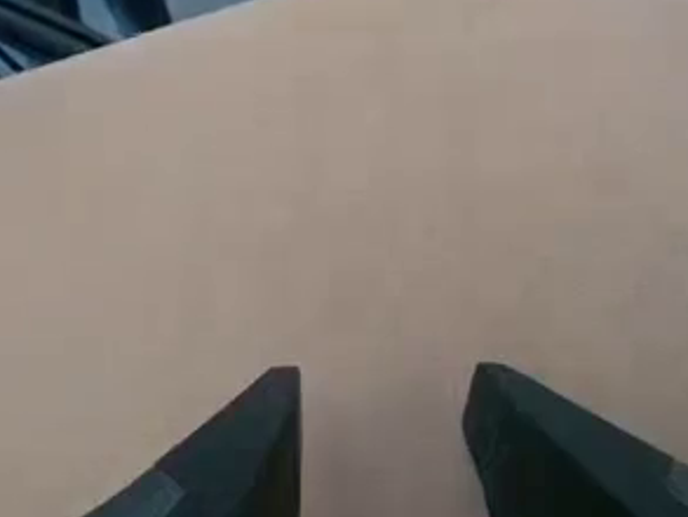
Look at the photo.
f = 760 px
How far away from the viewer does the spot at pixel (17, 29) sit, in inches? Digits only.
16.2
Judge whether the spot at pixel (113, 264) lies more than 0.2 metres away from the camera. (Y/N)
N
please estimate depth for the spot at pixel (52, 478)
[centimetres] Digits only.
13.7
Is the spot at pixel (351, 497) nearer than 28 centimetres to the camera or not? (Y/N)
Y
